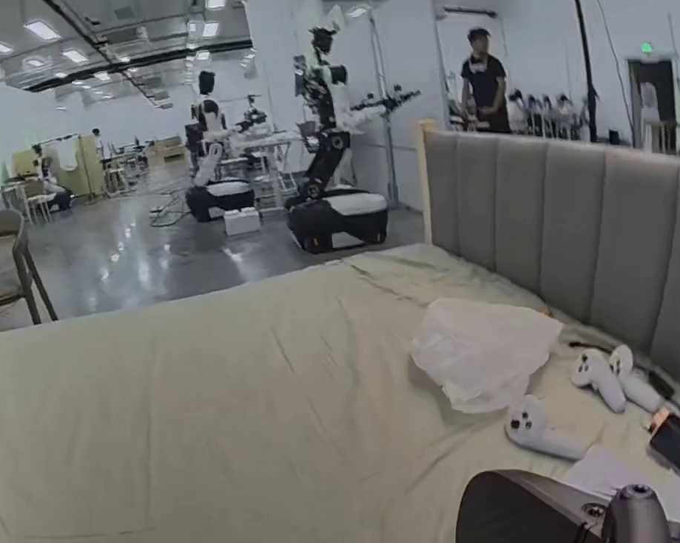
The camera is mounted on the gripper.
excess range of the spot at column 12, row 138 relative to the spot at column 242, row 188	163.5 centimeters
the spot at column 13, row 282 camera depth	145.2 centimeters
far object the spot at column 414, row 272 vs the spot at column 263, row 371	The spot at column 414, row 272
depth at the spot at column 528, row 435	54.5 centimeters
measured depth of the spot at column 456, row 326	72.9 centimeters
